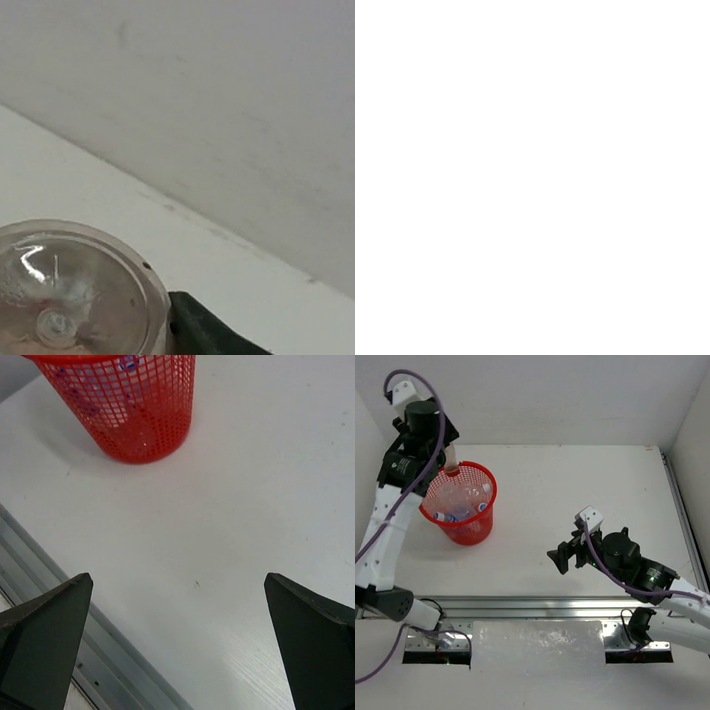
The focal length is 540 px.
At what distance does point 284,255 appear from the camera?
769 millimetres

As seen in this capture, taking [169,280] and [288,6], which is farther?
[169,280]

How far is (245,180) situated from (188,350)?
58.3cm

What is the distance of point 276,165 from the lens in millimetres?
658

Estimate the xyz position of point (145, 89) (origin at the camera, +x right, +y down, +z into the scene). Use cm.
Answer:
(-3.8, -9.9, 62.9)

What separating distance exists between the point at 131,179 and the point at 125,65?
0.18 m

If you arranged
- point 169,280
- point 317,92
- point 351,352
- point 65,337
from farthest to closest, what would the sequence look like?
point 351,352
point 169,280
point 317,92
point 65,337

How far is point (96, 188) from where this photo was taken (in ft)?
2.31

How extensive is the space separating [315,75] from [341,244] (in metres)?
0.26

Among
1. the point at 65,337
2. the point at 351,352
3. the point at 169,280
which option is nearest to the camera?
the point at 65,337

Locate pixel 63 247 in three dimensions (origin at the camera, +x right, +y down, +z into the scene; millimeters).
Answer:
(-30, 18, 139)

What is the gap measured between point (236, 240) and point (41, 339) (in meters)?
0.65

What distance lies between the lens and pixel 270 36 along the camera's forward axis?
54.6 centimetres

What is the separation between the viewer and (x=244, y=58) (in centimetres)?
56.9

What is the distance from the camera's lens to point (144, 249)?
2.249ft

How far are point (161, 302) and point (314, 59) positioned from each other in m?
0.46

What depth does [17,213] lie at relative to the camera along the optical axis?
2.072 feet

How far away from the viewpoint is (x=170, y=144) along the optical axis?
679 millimetres

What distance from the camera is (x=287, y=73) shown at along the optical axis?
1.869 feet

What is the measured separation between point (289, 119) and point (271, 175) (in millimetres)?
88

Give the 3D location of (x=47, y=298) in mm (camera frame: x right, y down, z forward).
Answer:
(-32, 30, 130)

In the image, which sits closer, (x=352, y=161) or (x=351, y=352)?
(x=352, y=161)

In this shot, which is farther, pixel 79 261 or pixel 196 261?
pixel 196 261
